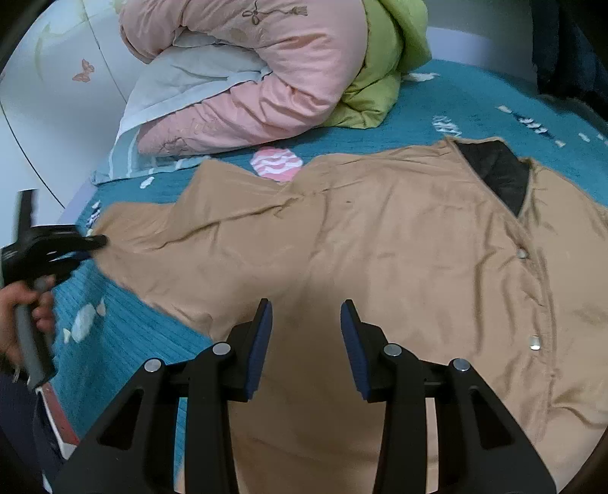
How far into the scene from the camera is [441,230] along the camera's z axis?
7.38 inches

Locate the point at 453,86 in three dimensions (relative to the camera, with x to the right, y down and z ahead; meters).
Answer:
(0.353, -0.379, 0.362)

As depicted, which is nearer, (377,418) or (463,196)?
(377,418)

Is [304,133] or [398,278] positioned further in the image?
[304,133]

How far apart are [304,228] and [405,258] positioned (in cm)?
8.7

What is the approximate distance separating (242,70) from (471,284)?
39.0 cm

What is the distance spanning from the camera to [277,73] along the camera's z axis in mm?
245

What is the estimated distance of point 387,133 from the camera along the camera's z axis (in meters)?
0.29

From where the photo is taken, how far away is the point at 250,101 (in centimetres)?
27.4

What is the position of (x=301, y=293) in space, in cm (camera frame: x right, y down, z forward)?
(-0.1, 3.2, 17.1)

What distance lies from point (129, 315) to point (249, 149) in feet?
0.97

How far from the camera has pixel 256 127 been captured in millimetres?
296

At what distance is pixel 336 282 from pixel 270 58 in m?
0.29

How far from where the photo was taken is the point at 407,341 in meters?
0.14

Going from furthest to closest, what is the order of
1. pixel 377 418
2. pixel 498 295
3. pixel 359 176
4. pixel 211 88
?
pixel 211 88, pixel 359 176, pixel 498 295, pixel 377 418

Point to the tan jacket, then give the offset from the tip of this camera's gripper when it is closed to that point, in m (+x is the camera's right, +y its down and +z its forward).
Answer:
(380, 243), offset (0.064, -0.041, 0.060)

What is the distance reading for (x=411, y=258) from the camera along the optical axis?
0.583ft

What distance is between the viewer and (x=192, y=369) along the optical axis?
0.06 m
